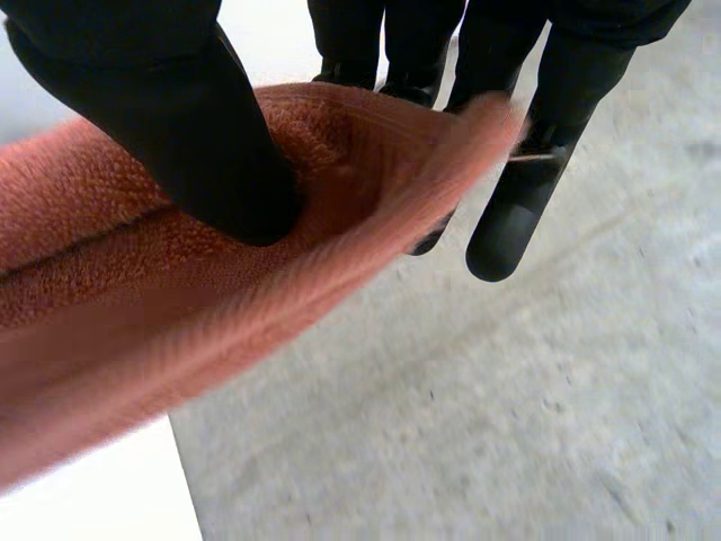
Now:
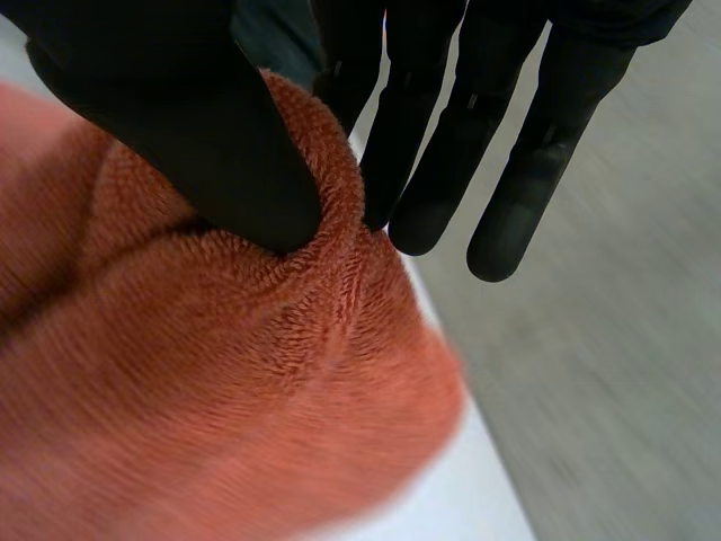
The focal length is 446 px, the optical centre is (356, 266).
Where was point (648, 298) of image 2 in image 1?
[341, 440]
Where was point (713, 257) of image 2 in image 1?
[383, 406]
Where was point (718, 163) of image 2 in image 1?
[386, 334]
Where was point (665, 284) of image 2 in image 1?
[353, 428]
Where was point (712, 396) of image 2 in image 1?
[379, 522]
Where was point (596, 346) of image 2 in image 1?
[305, 485]
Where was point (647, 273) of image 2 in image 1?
[342, 419]
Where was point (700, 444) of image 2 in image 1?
out of view
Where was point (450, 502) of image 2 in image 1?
out of view
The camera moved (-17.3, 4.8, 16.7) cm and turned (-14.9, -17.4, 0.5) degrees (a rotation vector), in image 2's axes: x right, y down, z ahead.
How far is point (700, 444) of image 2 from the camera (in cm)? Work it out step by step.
Match in image 1: out of view, so can't triangulate
Depth by eye: about 50.7 cm
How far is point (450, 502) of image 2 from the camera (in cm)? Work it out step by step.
Match in image 1: out of view, so can't triangulate
Depth by eye: about 42.0 cm
